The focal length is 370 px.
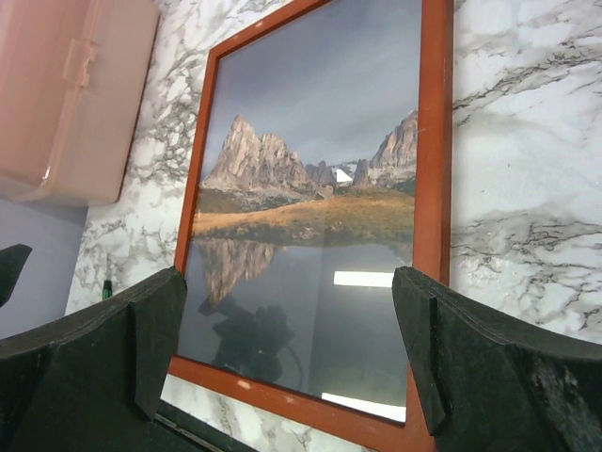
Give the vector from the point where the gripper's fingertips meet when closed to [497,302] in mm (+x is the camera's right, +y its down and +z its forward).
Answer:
(135, 30, 94)

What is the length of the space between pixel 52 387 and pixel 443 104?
287 mm

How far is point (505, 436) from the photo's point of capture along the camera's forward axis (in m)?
0.07

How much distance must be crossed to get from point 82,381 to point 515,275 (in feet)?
0.81

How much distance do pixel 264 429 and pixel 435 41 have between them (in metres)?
0.37

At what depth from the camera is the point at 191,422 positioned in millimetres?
413

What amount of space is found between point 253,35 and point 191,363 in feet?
1.31

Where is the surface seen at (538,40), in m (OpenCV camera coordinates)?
(0.168, -0.134, 0.261)

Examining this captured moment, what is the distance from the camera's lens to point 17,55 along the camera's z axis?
0.53 m

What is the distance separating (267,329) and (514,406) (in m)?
0.30

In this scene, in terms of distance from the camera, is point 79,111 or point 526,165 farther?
point 79,111

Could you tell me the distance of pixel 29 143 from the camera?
53.9cm

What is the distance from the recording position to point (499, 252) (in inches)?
9.81

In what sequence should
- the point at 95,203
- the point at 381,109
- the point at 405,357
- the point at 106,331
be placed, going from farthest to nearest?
1. the point at 95,203
2. the point at 381,109
3. the point at 405,357
4. the point at 106,331

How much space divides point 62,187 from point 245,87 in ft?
1.12

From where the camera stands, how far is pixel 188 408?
1.374 feet

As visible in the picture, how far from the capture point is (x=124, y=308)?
0.328 ft

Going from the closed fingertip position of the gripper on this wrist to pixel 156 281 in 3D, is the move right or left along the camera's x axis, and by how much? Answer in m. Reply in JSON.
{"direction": "left", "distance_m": 0.044}

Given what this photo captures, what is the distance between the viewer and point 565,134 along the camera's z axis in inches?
9.38

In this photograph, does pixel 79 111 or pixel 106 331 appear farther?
pixel 79 111

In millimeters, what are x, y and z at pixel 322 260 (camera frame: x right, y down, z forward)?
(17, 29, 331)

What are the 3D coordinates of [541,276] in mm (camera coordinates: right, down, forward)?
(150, 31, 231)

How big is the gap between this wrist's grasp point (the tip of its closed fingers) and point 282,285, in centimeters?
20.9

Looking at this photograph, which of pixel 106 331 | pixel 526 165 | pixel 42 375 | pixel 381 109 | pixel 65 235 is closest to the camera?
pixel 42 375

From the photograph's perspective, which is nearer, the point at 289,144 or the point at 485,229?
the point at 485,229

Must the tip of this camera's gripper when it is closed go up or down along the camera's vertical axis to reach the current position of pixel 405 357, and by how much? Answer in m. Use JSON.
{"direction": "down", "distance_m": 0.075}

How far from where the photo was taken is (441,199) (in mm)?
263
